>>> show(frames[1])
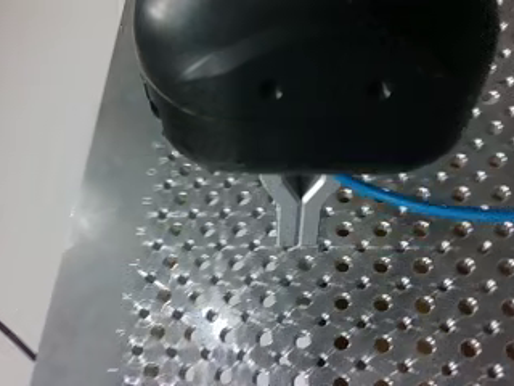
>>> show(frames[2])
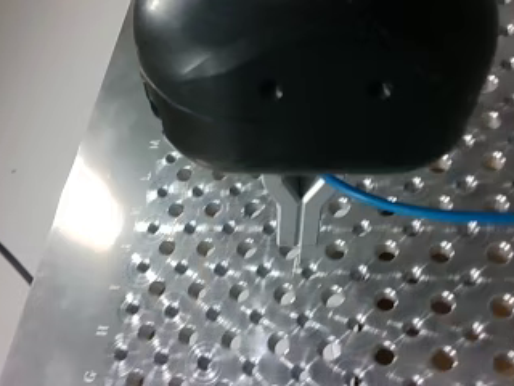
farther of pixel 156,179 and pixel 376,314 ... pixel 156,179
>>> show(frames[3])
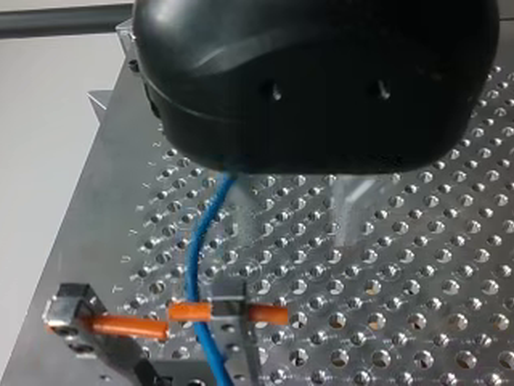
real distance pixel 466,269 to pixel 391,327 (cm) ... 5.7
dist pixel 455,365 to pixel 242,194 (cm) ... 15.8
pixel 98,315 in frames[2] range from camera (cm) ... 22.4
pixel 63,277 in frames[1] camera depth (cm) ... 29.7
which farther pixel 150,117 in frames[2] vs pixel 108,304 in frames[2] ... pixel 150,117 in frames[2]
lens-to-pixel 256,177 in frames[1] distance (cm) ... 29.6
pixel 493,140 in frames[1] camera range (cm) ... 26.9
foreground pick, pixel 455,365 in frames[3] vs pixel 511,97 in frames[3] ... pixel 455,365 in frames[3]
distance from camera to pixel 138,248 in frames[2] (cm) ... 23.5
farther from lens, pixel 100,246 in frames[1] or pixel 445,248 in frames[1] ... pixel 100,246 in frames[1]
